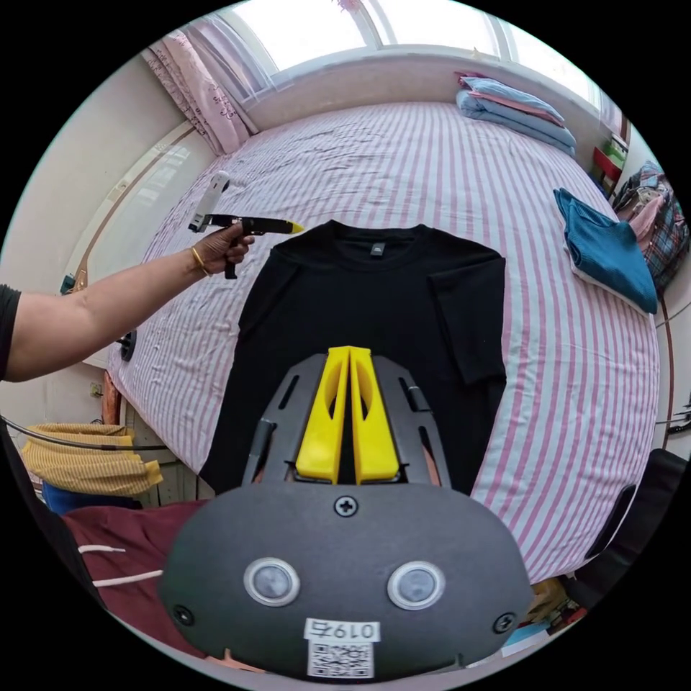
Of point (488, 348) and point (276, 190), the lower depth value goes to point (488, 348).
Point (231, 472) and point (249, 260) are 71.0cm apart.
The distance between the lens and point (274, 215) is 68.5cm.
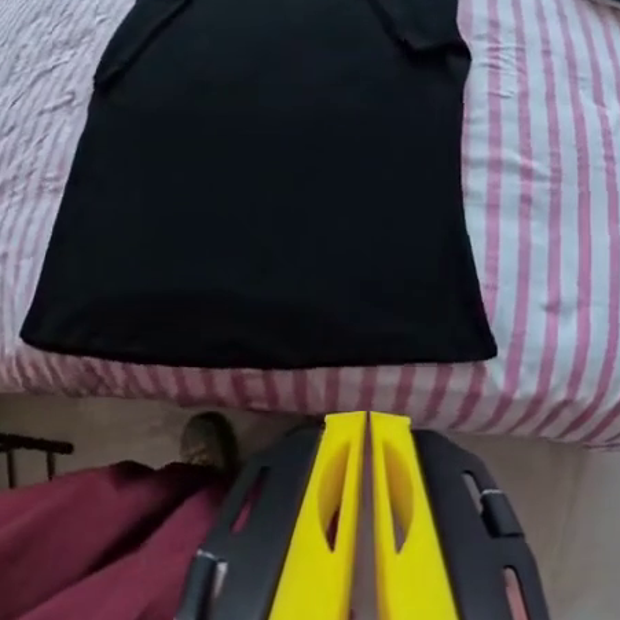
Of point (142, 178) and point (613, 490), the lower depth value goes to point (142, 178).
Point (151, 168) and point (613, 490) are 169.3cm apart.
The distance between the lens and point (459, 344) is 46.5cm.
